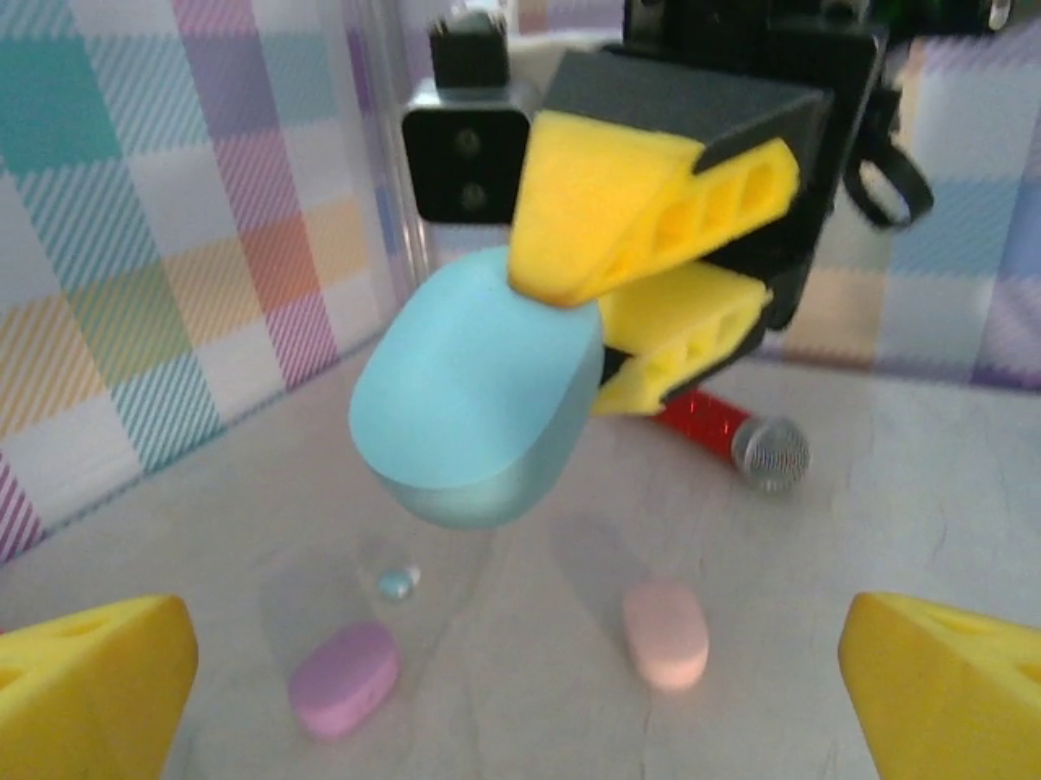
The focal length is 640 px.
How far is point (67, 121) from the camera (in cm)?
48.8
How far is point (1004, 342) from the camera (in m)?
0.597
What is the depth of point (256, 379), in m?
0.676
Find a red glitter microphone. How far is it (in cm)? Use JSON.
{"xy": [768, 447], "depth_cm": 44.0}
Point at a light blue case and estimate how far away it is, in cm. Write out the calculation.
Pixel: (475, 390)
Opposite edges: (408, 508), (535, 302)
Size in pixels = √((535 - 408)² + (508 - 302)²) = 242 px
Real size ≈ 4.4 cm
Distance = focal length · real size / size in pixels = 640 · 4.4 / 242 = 11.6 cm
